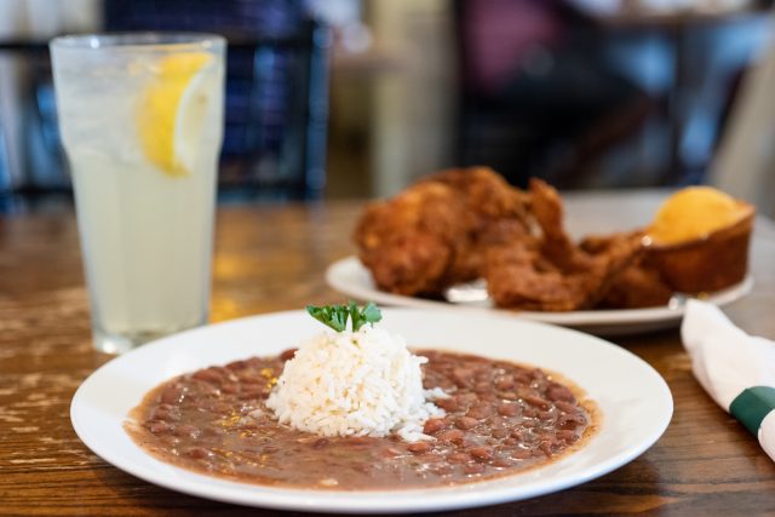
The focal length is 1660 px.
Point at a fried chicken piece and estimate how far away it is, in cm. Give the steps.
Pixel: (438, 230)
Opposite edges: (363, 263), (524, 194)
Size in the image = √((524 - 363)² + (263 - 194)²) = 175 px
Real size ≈ 10.6 cm
Depth = focal length × real size / size in the image = 1660 × 10.6 / 175 = 100.5 cm
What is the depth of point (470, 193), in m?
1.03
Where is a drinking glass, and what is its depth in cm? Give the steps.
Pixel: (143, 174)
Opposite edges: (138, 34), (148, 339)
Size in the image = √((148 - 138)² + (339 - 34)²) = 305 px
Real size ≈ 16.6 cm
Depth = focal length × real size / size in the image = 1660 × 16.6 / 305 = 90.3 cm
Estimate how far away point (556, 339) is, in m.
0.83
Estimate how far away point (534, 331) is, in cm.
84.7
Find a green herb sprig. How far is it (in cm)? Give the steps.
Pixel: (344, 315)
Opposite edges: (310, 315), (382, 316)
Size in the image = √((382 - 310)² + (316 - 315)²) = 72 px
Real size ≈ 3.3 cm
Depth = focal length × real size / size in the image = 1660 × 3.3 / 72 = 76.1 cm
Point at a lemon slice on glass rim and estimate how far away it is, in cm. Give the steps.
Pixel: (176, 111)
Opposite edges: (162, 171), (188, 52)
Size in the image = √((188 - 162)² + (171 - 52)²) = 122 px
Real size ≈ 6.5 cm
Depth = focal length × real size / size in the image = 1660 × 6.5 / 122 = 88.4 cm
